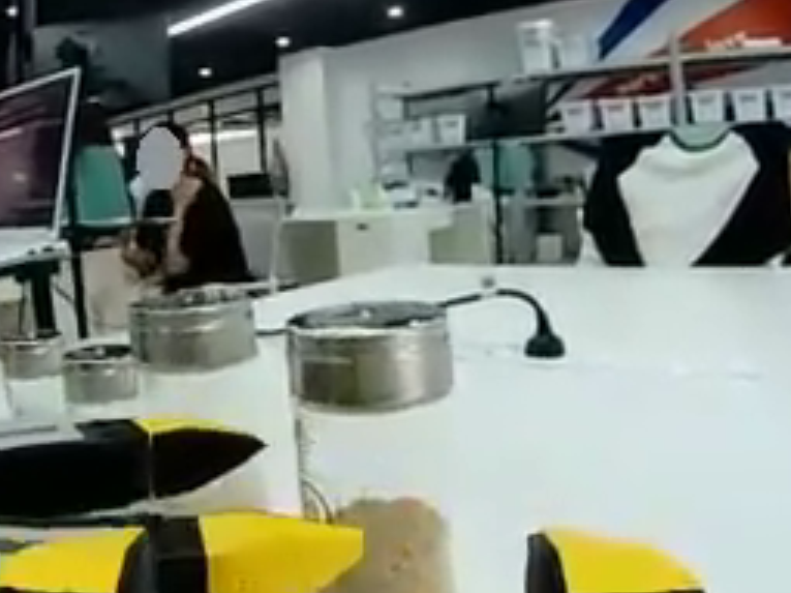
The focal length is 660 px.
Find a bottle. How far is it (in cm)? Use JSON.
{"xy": [379, 510], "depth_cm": 19.6}
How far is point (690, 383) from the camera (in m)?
0.458
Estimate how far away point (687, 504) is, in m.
0.279
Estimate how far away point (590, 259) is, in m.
1.263
